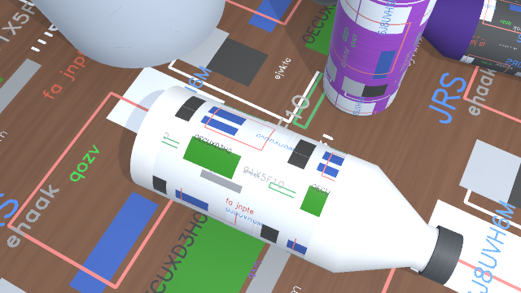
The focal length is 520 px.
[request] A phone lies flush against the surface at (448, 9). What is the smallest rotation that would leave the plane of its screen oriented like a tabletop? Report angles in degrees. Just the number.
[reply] 35
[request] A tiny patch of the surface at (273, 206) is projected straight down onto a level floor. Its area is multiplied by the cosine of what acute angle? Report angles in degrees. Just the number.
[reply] 39
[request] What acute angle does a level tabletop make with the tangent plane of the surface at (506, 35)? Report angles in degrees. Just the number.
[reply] 43
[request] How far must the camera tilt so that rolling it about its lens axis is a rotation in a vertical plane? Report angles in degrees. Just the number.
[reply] 64
